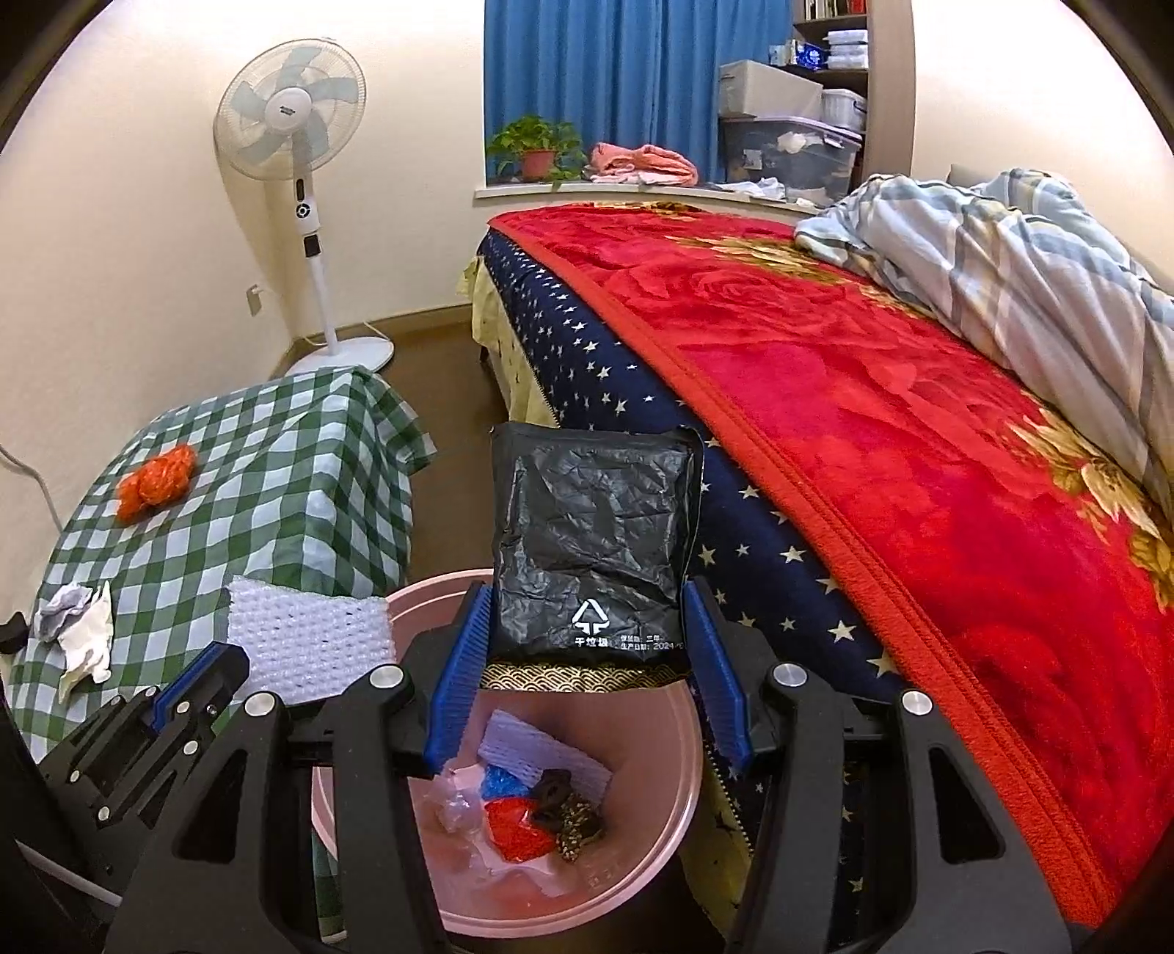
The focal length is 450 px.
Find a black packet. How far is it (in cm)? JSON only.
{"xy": [593, 511], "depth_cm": 12.7}
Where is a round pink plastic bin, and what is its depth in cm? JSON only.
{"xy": [646, 733], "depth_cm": 28.1}
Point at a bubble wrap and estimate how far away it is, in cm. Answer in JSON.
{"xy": [515, 746], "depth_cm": 40.0}
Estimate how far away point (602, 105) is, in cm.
158.9
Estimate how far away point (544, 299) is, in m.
0.443
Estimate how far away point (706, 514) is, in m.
0.211
